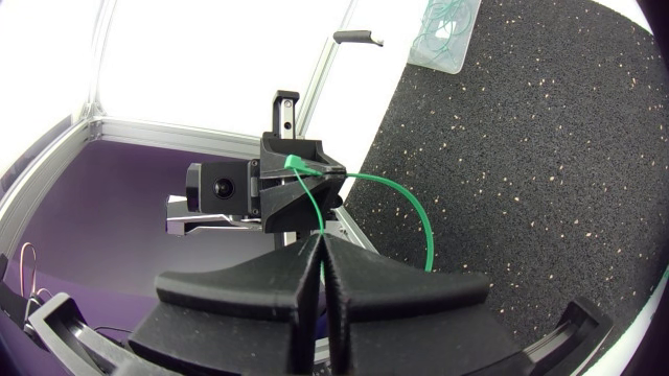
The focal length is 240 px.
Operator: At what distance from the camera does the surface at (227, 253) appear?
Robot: Looks like 57.3in.
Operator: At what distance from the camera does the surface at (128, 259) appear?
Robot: Looks like 39.1in.
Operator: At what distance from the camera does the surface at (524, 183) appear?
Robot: Looks like 9.0in.
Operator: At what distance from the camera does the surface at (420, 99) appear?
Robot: Looks like 15.6in.
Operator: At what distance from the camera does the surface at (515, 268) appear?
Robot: Looks like 8.6in.
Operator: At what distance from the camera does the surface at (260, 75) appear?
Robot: Looks like 27.4in.
